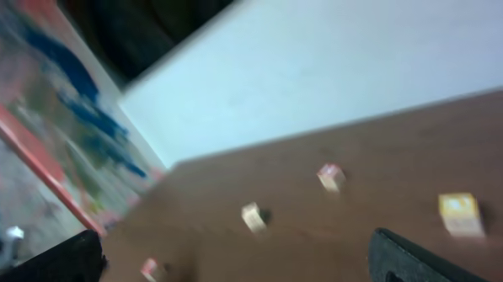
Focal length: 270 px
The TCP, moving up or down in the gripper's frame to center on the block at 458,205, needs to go 11 centimeters down.
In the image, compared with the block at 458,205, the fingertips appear lower.
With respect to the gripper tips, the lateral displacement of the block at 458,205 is 25 centimeters right.
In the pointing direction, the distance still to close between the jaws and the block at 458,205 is 17 centimeters.
